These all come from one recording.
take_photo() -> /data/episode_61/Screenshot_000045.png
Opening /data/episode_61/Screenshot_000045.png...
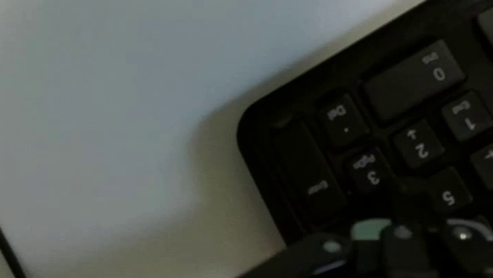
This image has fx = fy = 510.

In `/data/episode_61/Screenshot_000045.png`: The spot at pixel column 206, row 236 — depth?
20.9 centimeters

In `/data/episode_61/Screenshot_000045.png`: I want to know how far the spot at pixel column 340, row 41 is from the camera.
19.8 centimeters

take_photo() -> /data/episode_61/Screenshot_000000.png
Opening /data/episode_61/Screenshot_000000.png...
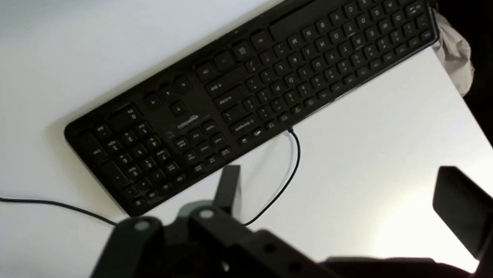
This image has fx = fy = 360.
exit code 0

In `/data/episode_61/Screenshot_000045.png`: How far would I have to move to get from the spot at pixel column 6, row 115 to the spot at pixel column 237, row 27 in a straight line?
10.7 centimeters

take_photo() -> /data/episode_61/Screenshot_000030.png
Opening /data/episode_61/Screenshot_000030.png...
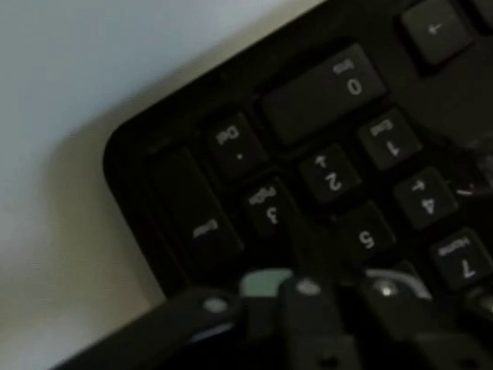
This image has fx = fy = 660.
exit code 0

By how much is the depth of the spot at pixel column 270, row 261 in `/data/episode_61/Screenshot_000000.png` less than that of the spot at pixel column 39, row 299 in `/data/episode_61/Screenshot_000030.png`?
12.7 centimeters

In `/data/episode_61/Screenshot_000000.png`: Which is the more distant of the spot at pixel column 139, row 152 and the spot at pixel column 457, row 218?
the spot at pixel column 139, row 152

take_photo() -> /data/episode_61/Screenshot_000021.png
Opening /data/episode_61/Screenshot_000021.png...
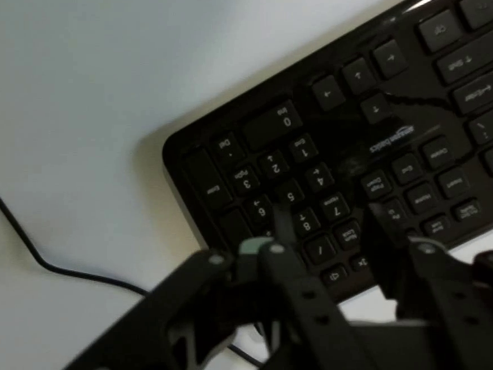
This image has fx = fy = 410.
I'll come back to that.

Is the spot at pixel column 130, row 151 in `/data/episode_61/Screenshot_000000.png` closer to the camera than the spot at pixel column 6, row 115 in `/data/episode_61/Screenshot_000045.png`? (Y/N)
N

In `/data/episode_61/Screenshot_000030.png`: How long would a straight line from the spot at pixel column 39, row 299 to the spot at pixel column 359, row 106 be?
11.8 centimeters

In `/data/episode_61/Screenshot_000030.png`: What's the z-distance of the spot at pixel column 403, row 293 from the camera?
13.0 centimeters

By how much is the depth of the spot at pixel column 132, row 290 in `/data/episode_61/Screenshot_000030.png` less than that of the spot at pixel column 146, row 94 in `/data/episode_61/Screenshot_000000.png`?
19.4 centimeters

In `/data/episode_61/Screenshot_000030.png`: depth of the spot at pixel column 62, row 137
21.1 centimeters

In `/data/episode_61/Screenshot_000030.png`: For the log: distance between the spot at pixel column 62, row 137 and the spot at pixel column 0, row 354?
7.5 centimeters

